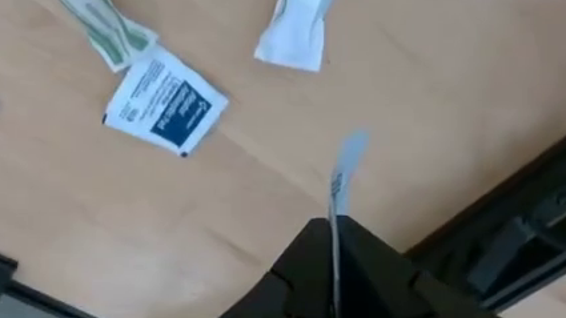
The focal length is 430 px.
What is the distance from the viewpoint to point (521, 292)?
27.5cm

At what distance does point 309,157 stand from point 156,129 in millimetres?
84

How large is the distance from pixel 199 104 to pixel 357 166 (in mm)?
95

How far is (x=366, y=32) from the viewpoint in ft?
0.67

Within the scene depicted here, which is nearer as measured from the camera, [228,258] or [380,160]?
[380,160]

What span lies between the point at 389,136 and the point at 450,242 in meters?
0.08

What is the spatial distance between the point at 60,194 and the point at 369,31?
19.6 cm

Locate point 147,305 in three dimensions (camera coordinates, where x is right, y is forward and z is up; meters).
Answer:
(-0.097, 0.309, -0.105)

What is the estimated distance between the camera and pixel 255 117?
0.23 m

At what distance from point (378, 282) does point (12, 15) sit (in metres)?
0.21

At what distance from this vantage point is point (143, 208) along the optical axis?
260 millimetres

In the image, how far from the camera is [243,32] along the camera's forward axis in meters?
0.20

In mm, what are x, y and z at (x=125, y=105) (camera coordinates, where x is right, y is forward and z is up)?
(-78, 216, 26)

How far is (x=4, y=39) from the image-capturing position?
204 mm

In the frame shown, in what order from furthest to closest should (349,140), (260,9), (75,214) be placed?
(75,214), (349,140), (260,9)

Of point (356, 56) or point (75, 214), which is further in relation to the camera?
point (75, 214)

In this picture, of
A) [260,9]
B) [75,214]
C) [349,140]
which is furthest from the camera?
[75,214]

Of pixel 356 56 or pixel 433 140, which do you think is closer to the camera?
pixel 356 56

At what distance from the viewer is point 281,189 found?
0.25m

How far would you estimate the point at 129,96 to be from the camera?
0.703 ft

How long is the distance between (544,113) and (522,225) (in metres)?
0.06

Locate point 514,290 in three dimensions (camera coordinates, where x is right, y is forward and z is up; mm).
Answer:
(150, 275, -85)

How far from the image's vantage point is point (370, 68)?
0.700ft
